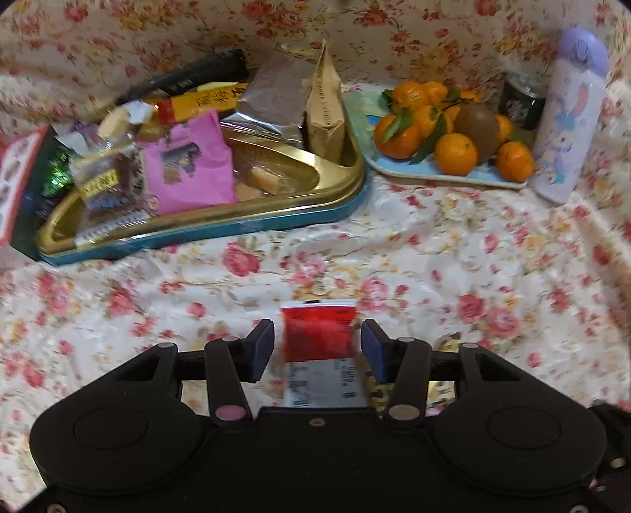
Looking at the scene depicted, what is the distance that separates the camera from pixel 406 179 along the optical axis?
0.231m

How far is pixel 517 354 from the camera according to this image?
17.9 centimetres

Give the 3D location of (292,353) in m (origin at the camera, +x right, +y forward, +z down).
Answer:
(-0.016, 0.172, 0.059)

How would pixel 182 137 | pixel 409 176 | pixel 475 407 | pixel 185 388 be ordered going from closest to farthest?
pixel 475 407 < pixel 185 388 < pixel 182 137 < pixel 409 176

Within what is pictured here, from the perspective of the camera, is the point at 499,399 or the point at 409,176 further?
the point at 409,176

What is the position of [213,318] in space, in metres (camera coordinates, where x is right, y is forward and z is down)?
(-0.071, 0.186, 0.041)

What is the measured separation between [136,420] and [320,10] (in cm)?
31.0

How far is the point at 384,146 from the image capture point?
23.7 cm

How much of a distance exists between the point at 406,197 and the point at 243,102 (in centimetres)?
14.9

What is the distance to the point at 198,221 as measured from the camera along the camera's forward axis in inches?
7.51

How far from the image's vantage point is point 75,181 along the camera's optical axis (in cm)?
16.9

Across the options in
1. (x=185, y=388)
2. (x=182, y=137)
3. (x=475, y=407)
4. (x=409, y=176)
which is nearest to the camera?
(x=475, y=407)

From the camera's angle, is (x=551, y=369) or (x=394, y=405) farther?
(x=551, y=369)

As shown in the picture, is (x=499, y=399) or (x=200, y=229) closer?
(x=499, y=399)

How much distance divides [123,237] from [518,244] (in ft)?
1.050

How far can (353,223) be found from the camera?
212mm

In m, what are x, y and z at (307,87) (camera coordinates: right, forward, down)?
(-0.010, 0.230, -0.150)

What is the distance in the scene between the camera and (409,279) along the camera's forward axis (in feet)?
0.670

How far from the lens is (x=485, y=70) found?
0.250 metres

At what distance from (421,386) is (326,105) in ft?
0.657

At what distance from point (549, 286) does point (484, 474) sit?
245mm

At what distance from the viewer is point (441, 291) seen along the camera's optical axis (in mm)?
201

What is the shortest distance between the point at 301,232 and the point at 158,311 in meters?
0.118
